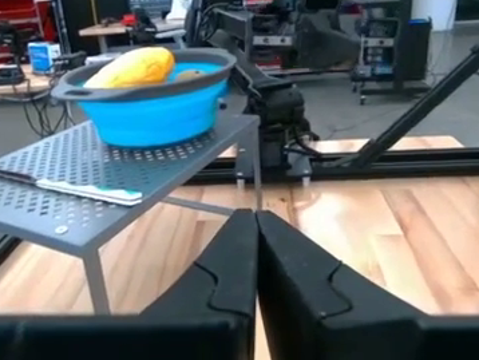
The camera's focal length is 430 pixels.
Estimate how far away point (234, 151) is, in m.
0.812
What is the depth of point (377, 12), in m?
3.642
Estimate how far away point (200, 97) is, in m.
0.449
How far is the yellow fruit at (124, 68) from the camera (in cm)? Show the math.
True size ≈ 8.9 cm
Endpoints: (96, 72), (175, 62)
Size in the image = √((175 - 96)² + (72 - 62)²) = 80 px
Distance = focal length × true size / size in the image = 430 × 8.9 / 80 = 47.8 cm
